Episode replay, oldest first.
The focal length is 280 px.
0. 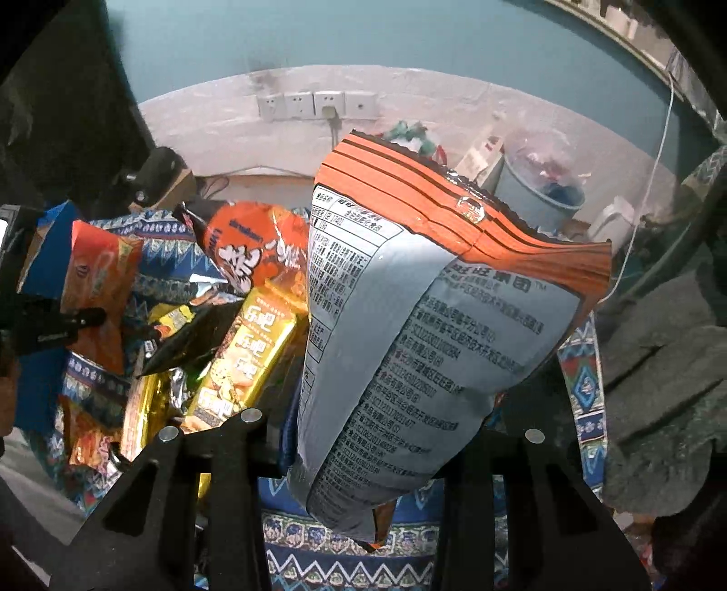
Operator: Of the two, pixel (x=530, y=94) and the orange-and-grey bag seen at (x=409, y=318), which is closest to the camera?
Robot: orange-and-grey bag seen at (x=409, y=318)
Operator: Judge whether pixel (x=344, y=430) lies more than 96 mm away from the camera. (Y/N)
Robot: N
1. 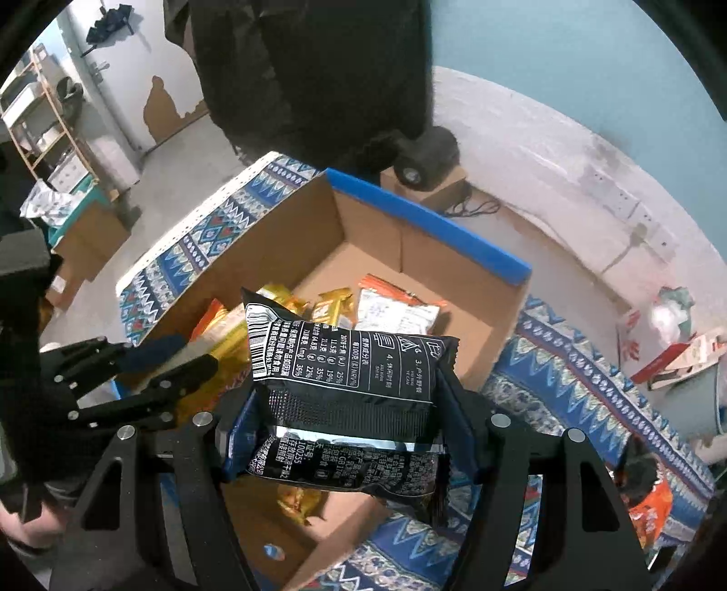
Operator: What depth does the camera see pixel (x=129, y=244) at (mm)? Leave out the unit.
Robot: 1070
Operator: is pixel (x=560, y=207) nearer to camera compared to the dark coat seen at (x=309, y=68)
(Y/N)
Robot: N
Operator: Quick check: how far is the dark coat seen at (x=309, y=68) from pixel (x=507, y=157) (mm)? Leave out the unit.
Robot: 590
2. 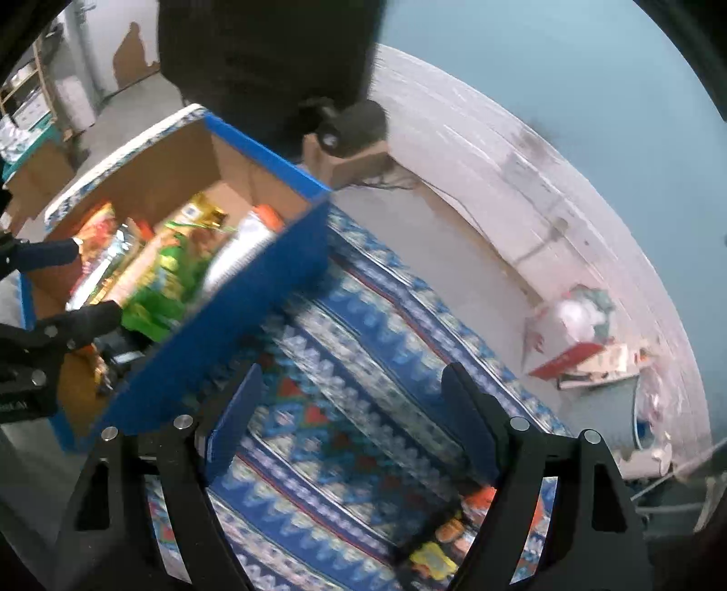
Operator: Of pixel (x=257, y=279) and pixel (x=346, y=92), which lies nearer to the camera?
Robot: pixel (x=257, y=279)
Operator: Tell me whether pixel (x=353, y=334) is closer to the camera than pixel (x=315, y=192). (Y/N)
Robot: N
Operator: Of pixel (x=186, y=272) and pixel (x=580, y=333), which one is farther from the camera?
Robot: pixel (x=580, y=333)
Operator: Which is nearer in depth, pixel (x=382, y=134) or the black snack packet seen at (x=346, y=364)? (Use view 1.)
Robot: black snack packet seen at (x=346, y=364)
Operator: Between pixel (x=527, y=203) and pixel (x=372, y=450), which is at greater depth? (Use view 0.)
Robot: pixel (x=527, y=203)
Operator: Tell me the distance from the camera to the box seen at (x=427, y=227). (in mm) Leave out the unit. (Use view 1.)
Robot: 235
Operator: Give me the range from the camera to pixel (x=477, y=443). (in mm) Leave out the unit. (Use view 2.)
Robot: 71
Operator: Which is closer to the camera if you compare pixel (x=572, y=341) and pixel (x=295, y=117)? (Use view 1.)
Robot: pixel (x=572, y=341)
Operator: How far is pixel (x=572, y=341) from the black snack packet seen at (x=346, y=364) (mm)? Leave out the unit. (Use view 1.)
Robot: 275
